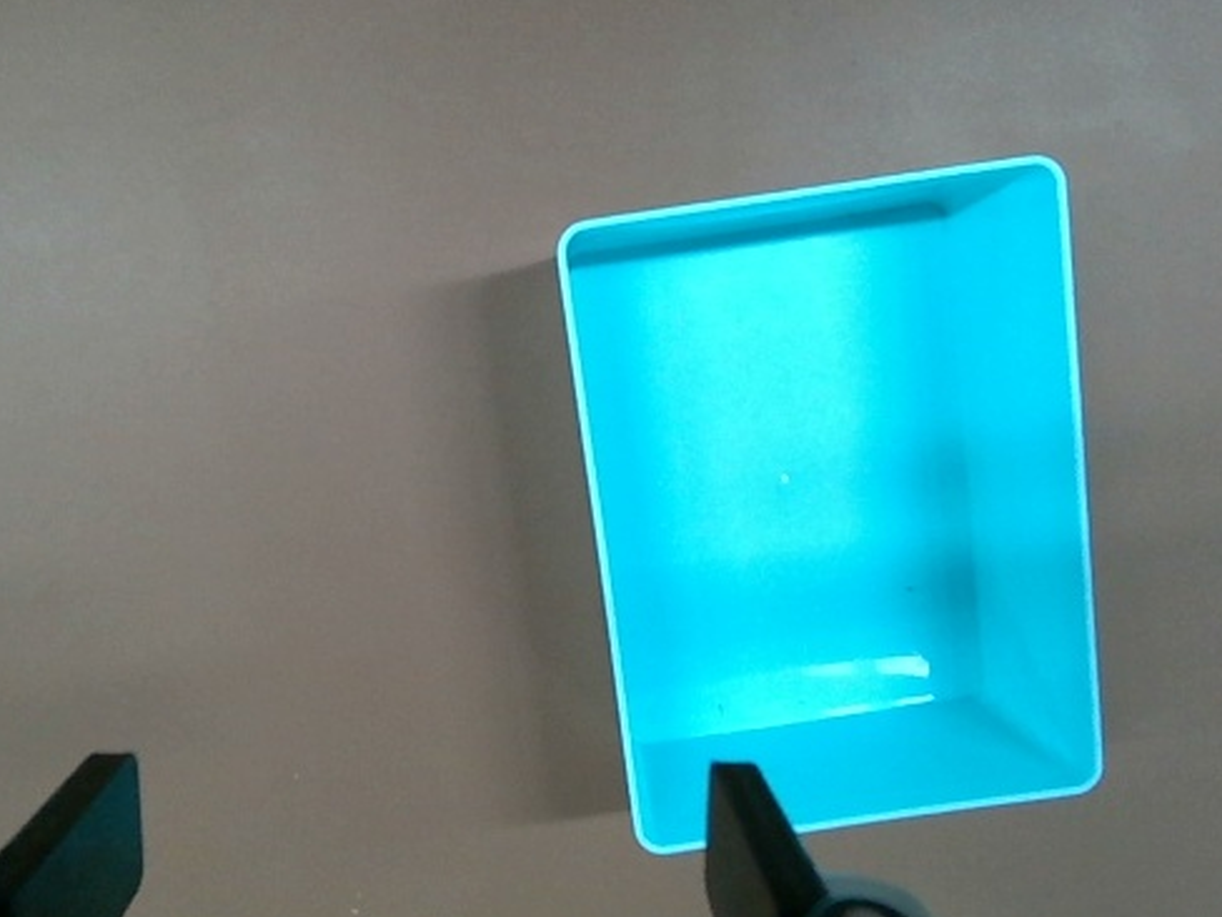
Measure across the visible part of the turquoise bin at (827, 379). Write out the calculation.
Actual span ~ 25.8 cm
Edge pixels: (597, 538), (1081, 473)
Span in pixels = sqrt((1081 - 597)**2 + (538 - 473)**2) = 488 px
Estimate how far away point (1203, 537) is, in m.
0.587
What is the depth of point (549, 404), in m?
0.574
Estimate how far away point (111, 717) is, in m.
0.593
